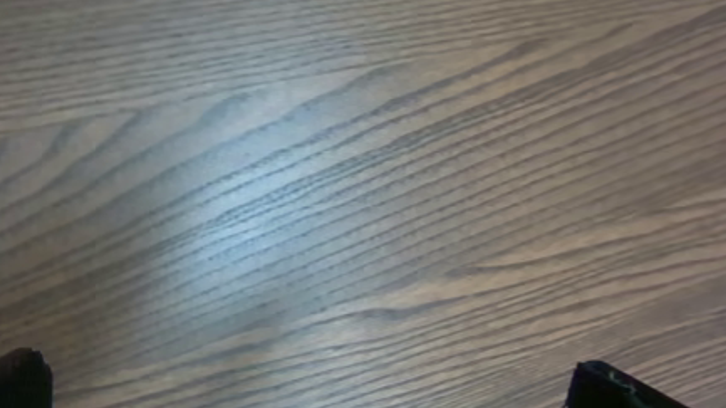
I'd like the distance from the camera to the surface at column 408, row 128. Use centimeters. 31
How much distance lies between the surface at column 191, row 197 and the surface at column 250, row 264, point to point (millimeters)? 44
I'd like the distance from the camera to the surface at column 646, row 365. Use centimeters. 35
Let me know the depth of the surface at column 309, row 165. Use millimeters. 285
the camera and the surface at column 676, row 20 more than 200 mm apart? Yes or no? yes
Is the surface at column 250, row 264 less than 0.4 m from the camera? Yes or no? yes
